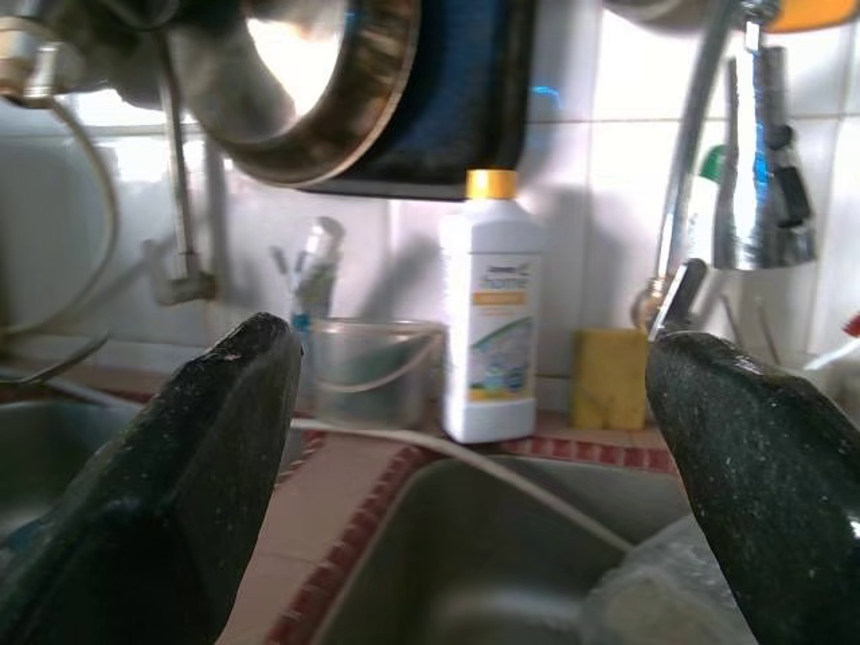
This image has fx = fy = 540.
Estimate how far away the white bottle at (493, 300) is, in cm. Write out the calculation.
Physical span: about 22.1 cm
Edge pixels: (492, 169), (496, 440)
Apparent span = sqrt((496 - 492)^2 + (440 - 169)^2) = 271 px
Distance = focal length * physical span / apparent span = 540 * 22.1 / 271 = 44.0 cm
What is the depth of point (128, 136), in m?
0.59
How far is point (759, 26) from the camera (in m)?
0.28
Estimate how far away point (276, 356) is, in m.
0.09
